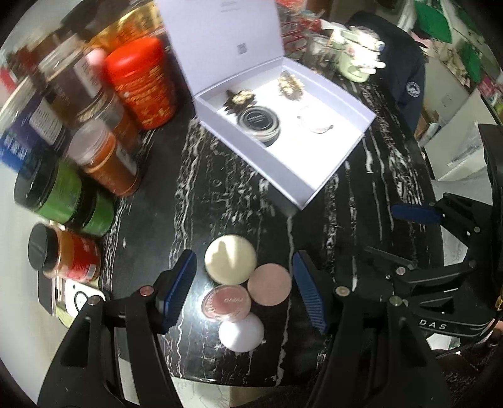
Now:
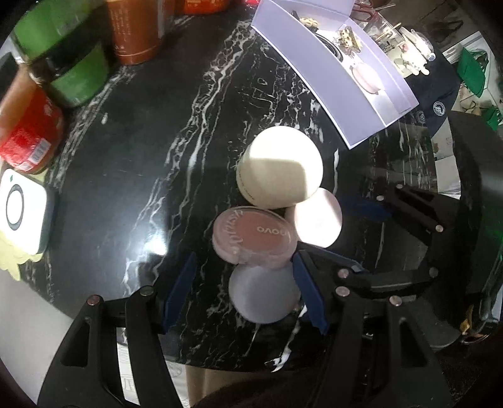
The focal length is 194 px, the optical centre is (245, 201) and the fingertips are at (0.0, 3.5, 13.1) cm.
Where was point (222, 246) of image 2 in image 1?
[206, 315]
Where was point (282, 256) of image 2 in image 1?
[239, 314]
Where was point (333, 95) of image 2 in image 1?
[272, 172]
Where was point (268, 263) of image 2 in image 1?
[235, 318]
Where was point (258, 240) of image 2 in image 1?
[225, 307]
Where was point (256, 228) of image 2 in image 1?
[224, 300]
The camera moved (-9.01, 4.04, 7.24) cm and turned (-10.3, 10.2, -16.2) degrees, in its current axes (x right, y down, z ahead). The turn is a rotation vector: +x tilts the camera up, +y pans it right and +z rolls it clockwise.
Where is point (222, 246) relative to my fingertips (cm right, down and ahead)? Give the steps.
Same point in image 1: (206, 315)
Lens distortion: too large to triangulate
Estimated depth: about 11.4 cm
Right of the camera = (x - centre x) * depth / focal length = (222 - 245) * 11.4 / 194 = -1.4 cm
Down from the camera = (y - centre y) * depth / focal length = (246 - 201) * 11.4 / 194 = 2.6 cm
Offset = (right, down, depth) - fingertips = (-1.4, 2.6, 11.4) - (0.0, 3.5, 13.1) = (-1.4, -0.9, -1.7) cm
Between the fingers? maybe
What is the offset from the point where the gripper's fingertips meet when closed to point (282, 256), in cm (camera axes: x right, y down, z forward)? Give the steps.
Same point in image 1: (239, 314)
Lens distortion: too large to triangulate
Estimated depth: about 11.5 cm
Right of the camera: about 2.3 cm
Down from the camera: about 3.4 cm
Offset = (right, down, depth) - fingertips = (2.3, 3.4, 11.5) - (0.0, 3.5, 13.1) = (2.3, -0.1, -1.6) cm
Between the fingers? maybe
